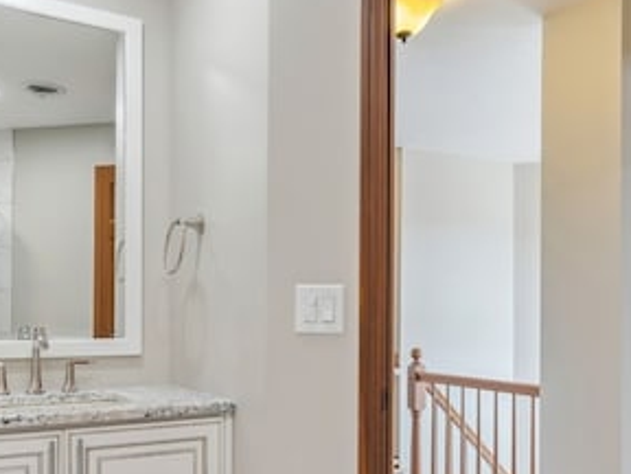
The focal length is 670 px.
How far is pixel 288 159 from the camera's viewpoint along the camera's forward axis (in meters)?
1.79

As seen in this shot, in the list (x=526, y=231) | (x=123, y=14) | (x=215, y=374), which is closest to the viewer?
(x=215, y=374)

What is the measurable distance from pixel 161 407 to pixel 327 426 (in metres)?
0.49

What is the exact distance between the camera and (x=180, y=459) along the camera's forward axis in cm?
186

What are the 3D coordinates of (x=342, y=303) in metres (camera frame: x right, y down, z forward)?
(0.07, 0.17, 1.71)

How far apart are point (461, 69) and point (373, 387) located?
2627mm

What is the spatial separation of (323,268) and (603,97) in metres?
1.65

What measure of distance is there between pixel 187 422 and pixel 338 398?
0.48 meters

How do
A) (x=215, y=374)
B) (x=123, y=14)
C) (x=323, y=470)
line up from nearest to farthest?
(x=323, y=470)
(x=215, y=374)
(x=123, y=14)

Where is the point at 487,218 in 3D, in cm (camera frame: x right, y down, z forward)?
(164, -16, 643)

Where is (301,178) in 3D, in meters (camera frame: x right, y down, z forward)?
(-0.04, -0.15, 1.78)

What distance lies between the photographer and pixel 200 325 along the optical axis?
2.18 meters

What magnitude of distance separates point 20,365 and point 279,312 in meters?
1.02

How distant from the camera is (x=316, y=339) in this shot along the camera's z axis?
1726 millimetres

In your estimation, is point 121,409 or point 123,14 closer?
point 121,409

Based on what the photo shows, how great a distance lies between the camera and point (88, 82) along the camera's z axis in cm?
243

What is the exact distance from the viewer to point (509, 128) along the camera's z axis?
527cm

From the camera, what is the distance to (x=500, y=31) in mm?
3273

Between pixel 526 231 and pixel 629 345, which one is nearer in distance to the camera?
pixel 629 345

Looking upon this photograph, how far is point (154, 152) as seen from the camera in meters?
2.49

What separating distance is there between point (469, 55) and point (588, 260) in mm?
1393

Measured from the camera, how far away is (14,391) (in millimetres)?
2174
